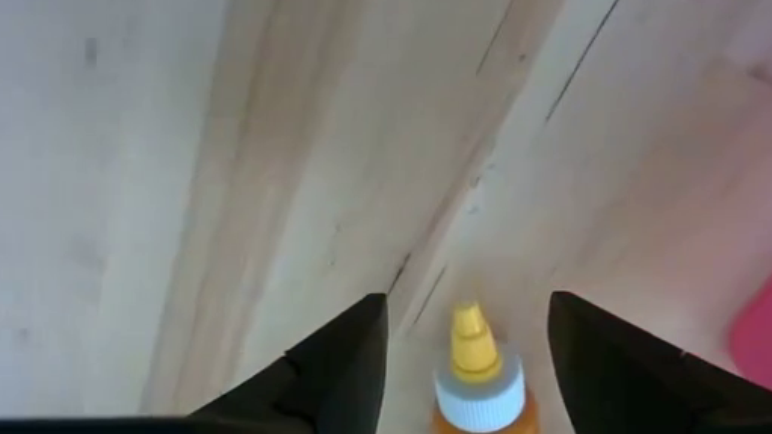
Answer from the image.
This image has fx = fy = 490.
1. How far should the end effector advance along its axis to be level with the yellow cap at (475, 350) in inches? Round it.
1 inch.
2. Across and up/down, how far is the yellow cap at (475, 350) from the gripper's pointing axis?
Right by 0.1 cm, down by 2.4 cm.
